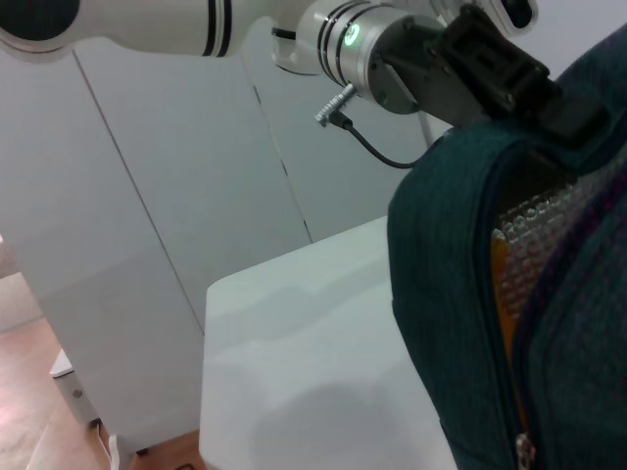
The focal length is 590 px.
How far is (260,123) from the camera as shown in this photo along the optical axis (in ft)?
4.90

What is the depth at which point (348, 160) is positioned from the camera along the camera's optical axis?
1.54 metres

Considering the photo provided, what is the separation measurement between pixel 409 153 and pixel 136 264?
78.0cm

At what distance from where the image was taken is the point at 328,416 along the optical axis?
0.46m

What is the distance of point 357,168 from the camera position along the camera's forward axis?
1.54 meters

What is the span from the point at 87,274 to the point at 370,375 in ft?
4.19

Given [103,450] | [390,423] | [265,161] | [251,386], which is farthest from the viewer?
[103,450]

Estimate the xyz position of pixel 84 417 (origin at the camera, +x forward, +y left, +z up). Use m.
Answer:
(1.927, 0.757, -0.579)

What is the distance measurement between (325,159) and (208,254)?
0.40 meters

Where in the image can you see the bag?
[460,225]

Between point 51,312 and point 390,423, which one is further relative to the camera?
point 51,312

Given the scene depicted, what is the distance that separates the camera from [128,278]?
1595mm

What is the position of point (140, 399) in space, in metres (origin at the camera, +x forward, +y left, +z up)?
(1.712, 0.514, -0.465)

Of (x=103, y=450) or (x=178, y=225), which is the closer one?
(x=178, y=225)

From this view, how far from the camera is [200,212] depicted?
1.55m

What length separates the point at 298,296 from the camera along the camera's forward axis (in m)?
0.67

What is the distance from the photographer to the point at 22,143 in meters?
1.46

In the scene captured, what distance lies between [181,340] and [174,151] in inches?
20.87
